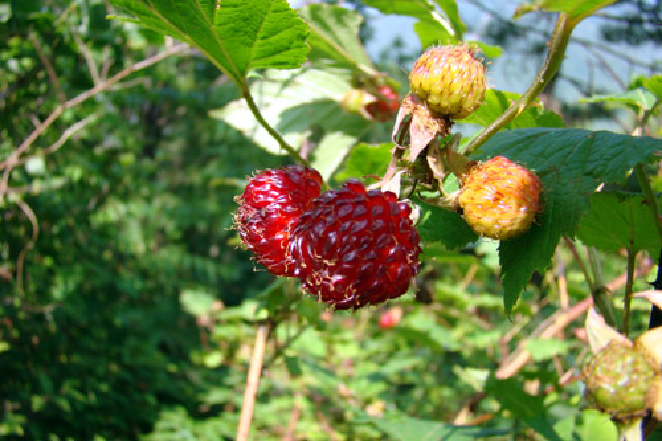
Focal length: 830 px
Input: How far from the camera would you say the thin twig seen at column 556, row 327 is in centimeters? No need to be exact. Digits only.
Output: 20
Input: Which one is farther, camera-wise: the ripe red raspberry seen at column 355, row 246 or the sunlit leaf seen at column 520, row 121?
Output: sunlit leaf
Input: What's the distance from my viewpoint to the berry stalk seen at column 535, row 85 in centimeters? No need to be exact. Digits only.
Output: 10
Input: Distance of the spot at column 621, row 354 from the lens in centimeters? No need to be exact. Digits only.
Output: 9
Input: How far does the spot at column 485, row 219 lie from the point of view of this shot in centimeters? No need to be exact. Digits only.
Output: 10
Input: Depth of the spot at column 407, row 160 from the viewer in centimeters? No need to be exact. Digits only.
Output: 10
